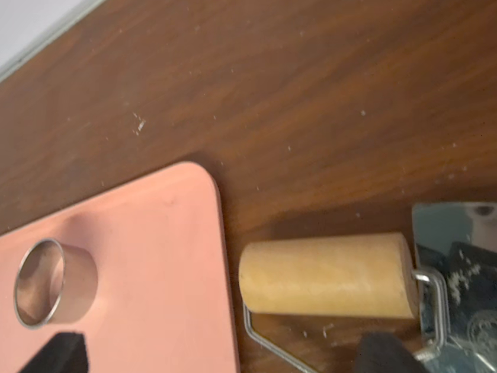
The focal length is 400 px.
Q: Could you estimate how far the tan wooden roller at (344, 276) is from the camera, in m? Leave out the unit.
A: 0.223
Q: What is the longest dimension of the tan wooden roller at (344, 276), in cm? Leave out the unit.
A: 9.9
